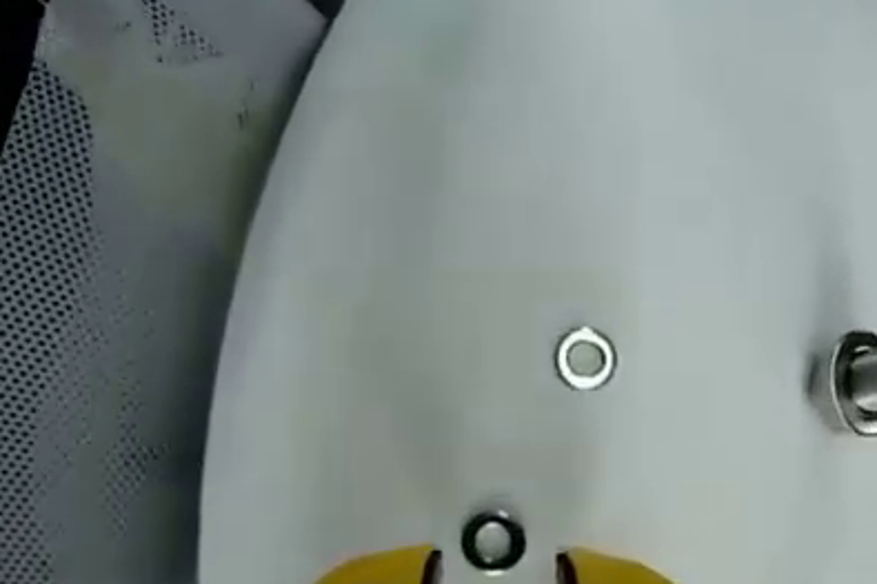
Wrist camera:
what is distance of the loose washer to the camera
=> 13 cm
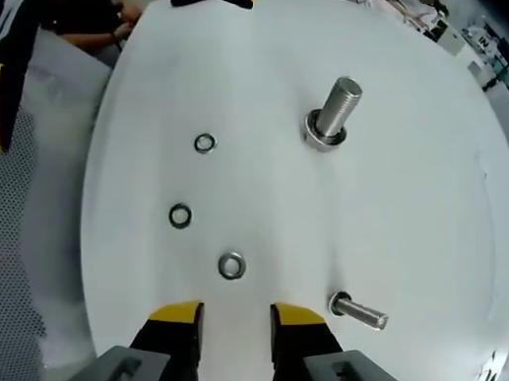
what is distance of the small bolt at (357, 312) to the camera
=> 10 cm
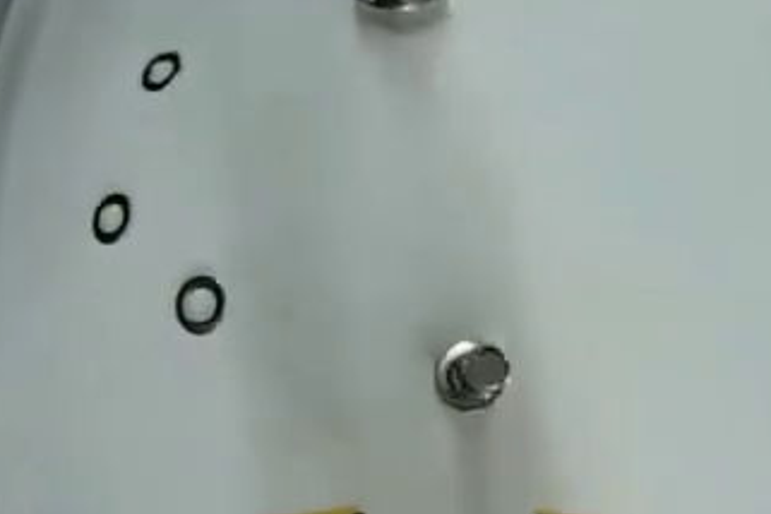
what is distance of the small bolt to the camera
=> 14 cm
